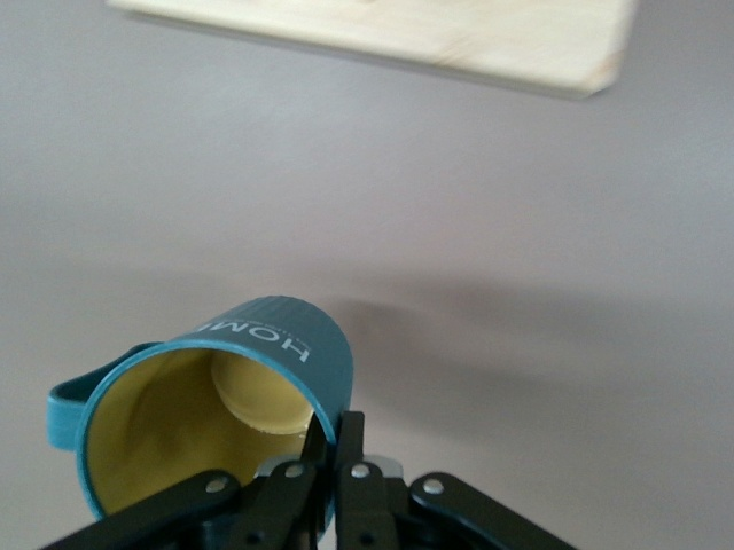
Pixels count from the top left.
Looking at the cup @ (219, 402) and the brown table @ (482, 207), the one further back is the brown table.
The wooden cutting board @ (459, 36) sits 29 centimeters from the camera.
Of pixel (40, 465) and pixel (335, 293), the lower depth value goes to pixel (335, 293).
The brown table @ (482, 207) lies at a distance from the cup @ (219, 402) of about 21 centimeters.
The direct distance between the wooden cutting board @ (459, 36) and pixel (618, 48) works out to 10 centimeters.
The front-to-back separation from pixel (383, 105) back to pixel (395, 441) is 5 centimeters.
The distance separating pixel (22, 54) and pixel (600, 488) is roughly 55 centimeters.
